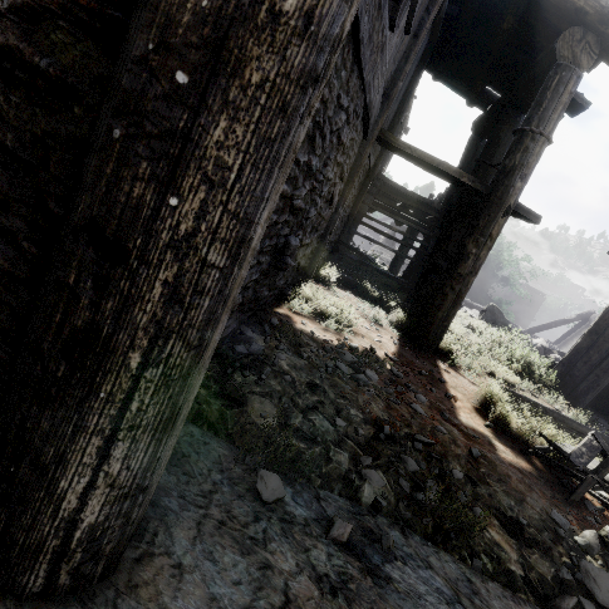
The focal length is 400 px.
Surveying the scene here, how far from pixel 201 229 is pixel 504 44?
331 inches

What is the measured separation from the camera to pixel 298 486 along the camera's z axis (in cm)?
242

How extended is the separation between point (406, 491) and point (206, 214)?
2.48m

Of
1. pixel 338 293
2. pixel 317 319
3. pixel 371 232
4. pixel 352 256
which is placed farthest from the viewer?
pixel 371 232

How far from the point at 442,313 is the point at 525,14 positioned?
16.4 feet

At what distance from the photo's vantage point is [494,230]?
18.9ft

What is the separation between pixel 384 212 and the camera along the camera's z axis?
960 cm

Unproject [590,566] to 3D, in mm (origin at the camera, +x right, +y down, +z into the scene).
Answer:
(1872, 1722, 2816)

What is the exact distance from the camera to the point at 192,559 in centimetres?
161

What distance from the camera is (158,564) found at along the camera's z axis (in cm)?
151

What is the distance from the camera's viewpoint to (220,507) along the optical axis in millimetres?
1961

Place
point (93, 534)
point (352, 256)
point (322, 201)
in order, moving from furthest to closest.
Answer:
point (352, 256), point (322, 201), point (93, 534)

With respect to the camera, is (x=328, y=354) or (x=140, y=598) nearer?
(x=140, y=598)

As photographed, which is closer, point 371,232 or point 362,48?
point 362,48

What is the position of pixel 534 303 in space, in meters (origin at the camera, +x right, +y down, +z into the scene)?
(25.06, -0.20, 45.66)

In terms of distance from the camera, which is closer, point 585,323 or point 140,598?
point 140,598

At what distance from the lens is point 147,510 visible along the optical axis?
171 cm

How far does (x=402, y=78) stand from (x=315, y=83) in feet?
17.8

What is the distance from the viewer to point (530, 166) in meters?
5.61

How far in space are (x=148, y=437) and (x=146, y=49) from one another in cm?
105

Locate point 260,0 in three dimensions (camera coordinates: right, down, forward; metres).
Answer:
(-0.10, -0.69, 0.89)

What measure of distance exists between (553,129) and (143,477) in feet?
21.2

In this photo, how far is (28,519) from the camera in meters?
1.13
